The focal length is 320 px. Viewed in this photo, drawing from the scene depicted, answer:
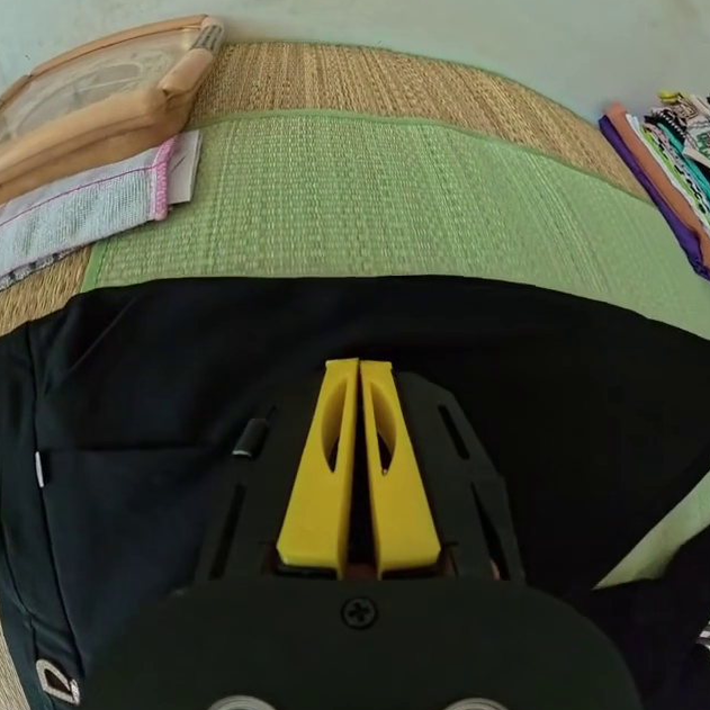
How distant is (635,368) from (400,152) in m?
0.384

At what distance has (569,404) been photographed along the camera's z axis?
250 mm

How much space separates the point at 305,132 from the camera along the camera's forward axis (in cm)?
31.7

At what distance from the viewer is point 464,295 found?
10.32 inches

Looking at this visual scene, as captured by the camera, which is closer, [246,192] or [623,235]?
[246,192]

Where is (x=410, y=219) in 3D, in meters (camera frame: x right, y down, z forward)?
(0.054, -0.134, 0.296)

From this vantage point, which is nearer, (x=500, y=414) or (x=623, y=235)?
(x=500, y=414)

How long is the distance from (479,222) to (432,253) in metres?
0.087

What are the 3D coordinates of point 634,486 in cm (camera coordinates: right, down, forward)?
(29.3, 13.3, 23.4)

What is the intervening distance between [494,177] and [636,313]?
26.7 centimetres

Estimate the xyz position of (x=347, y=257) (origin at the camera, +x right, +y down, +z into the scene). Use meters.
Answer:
(-0.007, -0.084, 0.265)

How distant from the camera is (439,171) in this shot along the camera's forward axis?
335 mm

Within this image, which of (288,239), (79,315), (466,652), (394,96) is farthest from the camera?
(394,96)

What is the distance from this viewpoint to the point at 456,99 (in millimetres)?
427

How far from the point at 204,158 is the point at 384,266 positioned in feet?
0.746

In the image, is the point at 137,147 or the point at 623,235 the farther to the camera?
the point at 623,235

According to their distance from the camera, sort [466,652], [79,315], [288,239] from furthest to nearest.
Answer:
[288,239] > [79,315] > [466,652]

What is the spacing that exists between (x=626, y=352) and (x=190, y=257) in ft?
1.547

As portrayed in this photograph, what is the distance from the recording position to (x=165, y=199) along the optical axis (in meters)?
0.233

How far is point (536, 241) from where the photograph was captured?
0.330m

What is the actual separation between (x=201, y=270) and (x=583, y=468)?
37.3 cm

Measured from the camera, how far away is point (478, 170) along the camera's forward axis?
35.4 centimetres

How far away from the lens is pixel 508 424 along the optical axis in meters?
0.228
